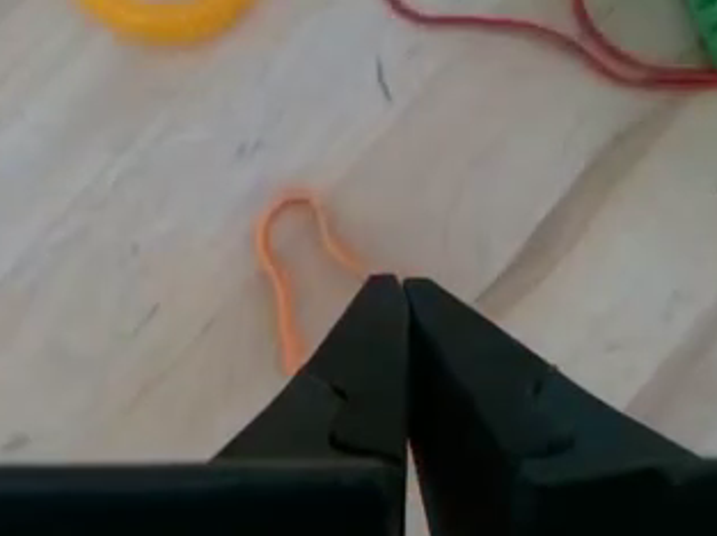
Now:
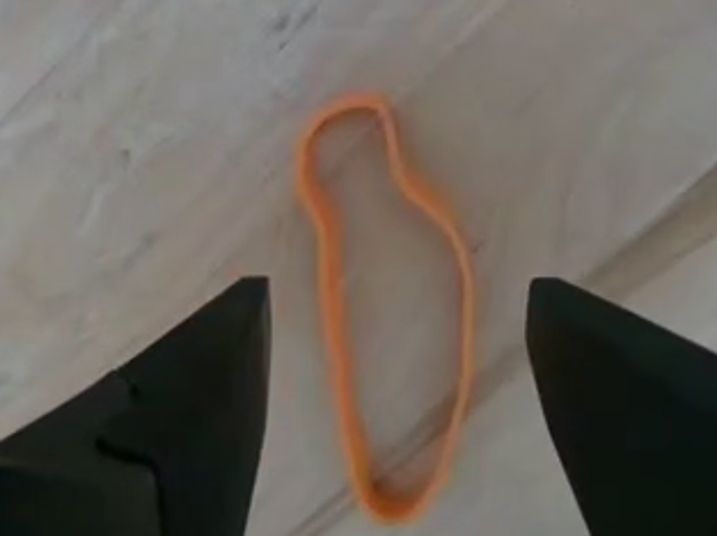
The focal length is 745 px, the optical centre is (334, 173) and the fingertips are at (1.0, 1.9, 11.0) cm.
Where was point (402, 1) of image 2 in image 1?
[319, 130]
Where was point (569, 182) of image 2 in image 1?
[447, 239]
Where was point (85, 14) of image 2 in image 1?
[106, 154]
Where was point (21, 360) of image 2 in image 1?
[57, 416]
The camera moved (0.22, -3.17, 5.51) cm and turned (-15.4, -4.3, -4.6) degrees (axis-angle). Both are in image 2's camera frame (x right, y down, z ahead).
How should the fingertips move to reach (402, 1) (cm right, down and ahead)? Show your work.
Same point in image 1: (319, 130)
Lens distortion: small
Without the rotation = (319, 130) rotated by (15.4, 4.3, 4.6) degrees = (388, -78)
Shift in y = -78 - 1 = -79 px
Pixels from centre = -78 - 173 = -251 px
Depth = (focal length * move down - pixels from centre * move ahead) / shift = (745 * (-3.17) - (-251) * 5.51) / (-79) = (-2361.65 - (-1383.01)) / (-79) = -978.64 / (-79) = 12.4 cm
Right of the camera = (x - centre x) * depth / focal length = (402 - 334) * 12.4 / 745 = 1.1 cm
Down from the camera = (y - centre y) * depth / focal length = (1 - 173) * 12.4 / 745 = -2.9 cm
From the fingertips = (right, down, depth) - fingertips = (1.1, -2.9, 12.4) - (1.0, 1.9, 11.0) = (0.1, -4.8, 1.4) cm
If I closed now, would that point be between the fingertips? no
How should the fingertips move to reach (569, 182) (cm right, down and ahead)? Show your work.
Same point in image 1: (447, 239)
Lens distortion: small
Without the rotation = (447, 239) rotated by (15.4, 4.3, 4.6) degrees = (509, 48)
Shift in y = 48 - 182 = -134 px
Pixels from centre = 48 - 173 = -125 px
Depth = (focal length * move down - pixels from centre * move ahead) / shift = (745 * (-3.17) - (-125) * 5.51) / (-134) = (-2361.65 - (-688.75)) / (-134) = -1672.9 / (-134) = 12.5 cm
Right of the camera = (x - centre x) * depth / focal length = (569 - 334) * 12.5 / 745 = 3.9 cm
Down from the camera = (y - centre y) * depth / focal length = (182 - 173) * 12.5 / 745 = 0.2 cm
From the fingertips = (right, down, depth) - fingertips = (3.9, 0.2, 12.5) - (1.0, 1.9, 11.0) = (2.9, -1.7, 1.5) cm
If I closed now, would that point be between the fingertips? no
